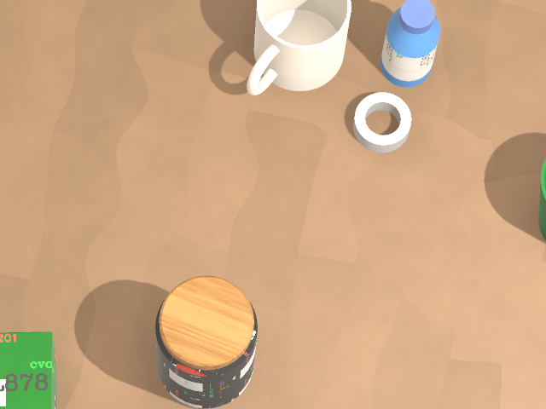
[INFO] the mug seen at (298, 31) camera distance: 2.08 meters
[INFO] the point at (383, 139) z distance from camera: 2.03 meters
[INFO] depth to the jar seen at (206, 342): 1.85 meters
